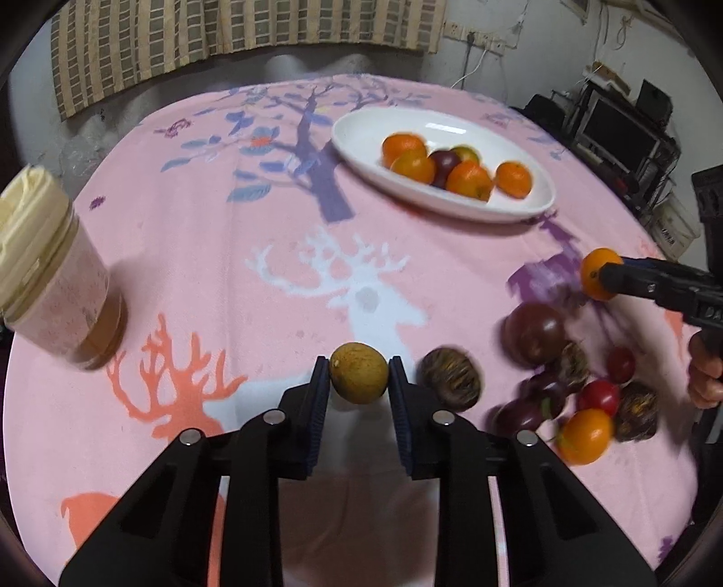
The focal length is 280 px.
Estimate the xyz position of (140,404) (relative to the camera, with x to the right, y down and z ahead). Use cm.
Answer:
(-12.4, 6.1, 11.4)

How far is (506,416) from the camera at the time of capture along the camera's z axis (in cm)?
11.5

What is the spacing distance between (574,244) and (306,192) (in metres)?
0.285

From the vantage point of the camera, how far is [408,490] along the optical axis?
0.108m

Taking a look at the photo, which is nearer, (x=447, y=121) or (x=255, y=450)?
(x=255, y=450)

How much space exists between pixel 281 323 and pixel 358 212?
0.360 feet

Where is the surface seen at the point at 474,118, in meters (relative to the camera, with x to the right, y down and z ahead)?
(0.232, -0.355, 0.433)

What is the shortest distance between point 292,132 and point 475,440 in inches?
14.01

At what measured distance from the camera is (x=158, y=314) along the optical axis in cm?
14.5

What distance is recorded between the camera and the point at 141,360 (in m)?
0.127

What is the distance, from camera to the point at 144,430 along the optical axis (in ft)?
0.347

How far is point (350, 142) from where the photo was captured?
10.44 inches

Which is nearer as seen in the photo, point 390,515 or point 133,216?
point 390,515

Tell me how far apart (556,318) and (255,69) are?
1.083 metres

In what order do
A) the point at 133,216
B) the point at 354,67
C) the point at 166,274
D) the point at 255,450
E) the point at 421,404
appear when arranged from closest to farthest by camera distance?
the point at 255,450, the point at 421,404, the point at 166,274, the point at 133,216, the point at 354,67

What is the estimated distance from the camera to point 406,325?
162mm

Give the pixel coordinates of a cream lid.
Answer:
[27,225]

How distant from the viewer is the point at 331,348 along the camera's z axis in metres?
0.149
